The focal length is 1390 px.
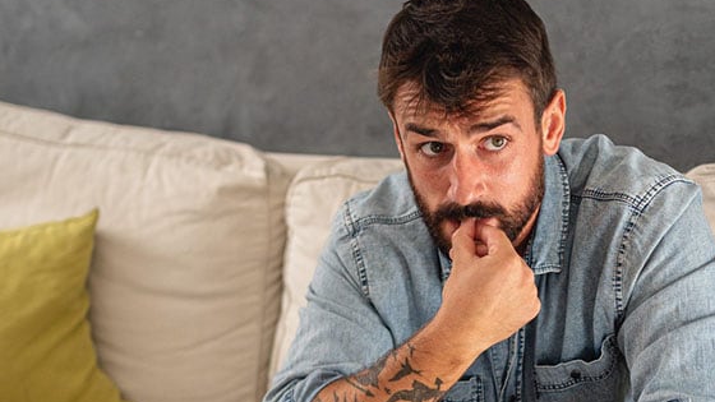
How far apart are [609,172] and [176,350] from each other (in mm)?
981

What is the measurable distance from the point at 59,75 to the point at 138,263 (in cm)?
65

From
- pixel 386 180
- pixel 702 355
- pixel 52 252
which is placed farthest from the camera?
pixel 52 252

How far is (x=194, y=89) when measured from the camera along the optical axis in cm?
285

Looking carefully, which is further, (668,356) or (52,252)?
(52,252)

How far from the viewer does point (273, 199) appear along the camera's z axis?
2452 mm

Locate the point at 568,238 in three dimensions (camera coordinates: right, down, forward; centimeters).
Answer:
(27, 5, 176)

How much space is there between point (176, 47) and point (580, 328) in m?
1.36

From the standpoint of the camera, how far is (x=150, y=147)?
2.58 meters

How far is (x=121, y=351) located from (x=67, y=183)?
332 millimetres

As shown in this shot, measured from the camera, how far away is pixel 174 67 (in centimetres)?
286

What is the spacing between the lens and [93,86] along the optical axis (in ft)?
9.65

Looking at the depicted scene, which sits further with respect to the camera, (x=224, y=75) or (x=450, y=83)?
(x=224, y=75)

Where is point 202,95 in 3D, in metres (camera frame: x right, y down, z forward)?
(-0.31, -0.21, 2.84)

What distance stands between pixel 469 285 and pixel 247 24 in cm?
128

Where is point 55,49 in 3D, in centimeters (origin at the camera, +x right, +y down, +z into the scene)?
(-62, -31, 296)

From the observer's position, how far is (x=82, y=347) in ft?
8.07

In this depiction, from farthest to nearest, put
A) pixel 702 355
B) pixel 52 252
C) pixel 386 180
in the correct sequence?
1. pixel 52 252
2. pixel 386 180
3. pixel 702 355

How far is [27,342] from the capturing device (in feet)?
7.94

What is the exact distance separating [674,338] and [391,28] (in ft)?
1.66

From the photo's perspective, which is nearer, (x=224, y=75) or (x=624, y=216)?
(x=624, y=216)

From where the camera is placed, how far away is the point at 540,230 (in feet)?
5.75

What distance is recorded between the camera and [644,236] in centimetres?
168
